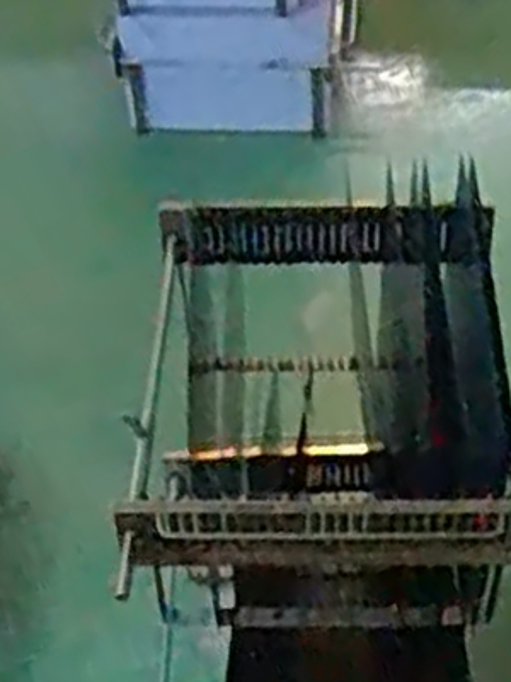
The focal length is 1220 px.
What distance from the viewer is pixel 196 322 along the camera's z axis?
5.511ft

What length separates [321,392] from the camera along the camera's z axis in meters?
1.75

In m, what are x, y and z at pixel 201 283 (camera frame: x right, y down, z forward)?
(-0.069, -0.073, 1.641)

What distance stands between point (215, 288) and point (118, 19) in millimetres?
1406

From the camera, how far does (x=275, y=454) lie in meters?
1.84

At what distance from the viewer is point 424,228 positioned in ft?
5.14

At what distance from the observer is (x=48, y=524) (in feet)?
6.62

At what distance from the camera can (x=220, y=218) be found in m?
1.58

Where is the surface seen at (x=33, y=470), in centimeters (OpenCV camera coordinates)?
(-36.9, 21.7, 205.4)

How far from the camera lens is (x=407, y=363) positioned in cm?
170.5

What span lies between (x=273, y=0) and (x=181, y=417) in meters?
1.35

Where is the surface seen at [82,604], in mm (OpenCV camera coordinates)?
(-278, 423, 1945)

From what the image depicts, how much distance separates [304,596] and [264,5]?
1814mm

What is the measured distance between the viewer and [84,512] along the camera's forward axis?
6.667 ft

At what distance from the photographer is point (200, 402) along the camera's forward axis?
1784 mm
